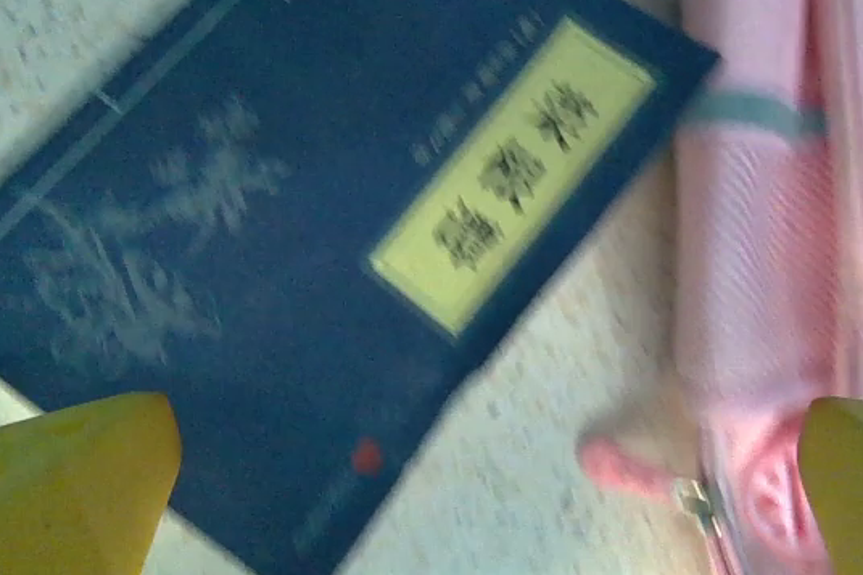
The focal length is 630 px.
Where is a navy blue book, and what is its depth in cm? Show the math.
Location: (285, 252)
Edge pixels: (139, 51), (507, 333)
Size in pixels = √((507 - 139)² + (333 - 51)²) = 464 px
Physical size ≈ 12.8 cm
Depth = focal length · physical size / size in pixels = 630 · 12.8 / 464 = 17.4 cm
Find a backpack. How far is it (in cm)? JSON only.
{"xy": [831, 137], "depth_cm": 18.6}
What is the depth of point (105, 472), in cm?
7.8
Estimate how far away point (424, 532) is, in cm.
18.6
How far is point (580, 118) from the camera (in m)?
0.182
